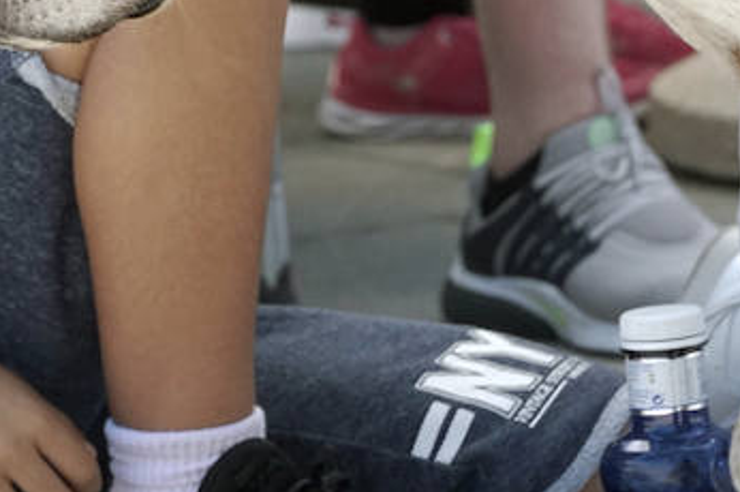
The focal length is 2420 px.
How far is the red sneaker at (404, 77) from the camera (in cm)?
519.1
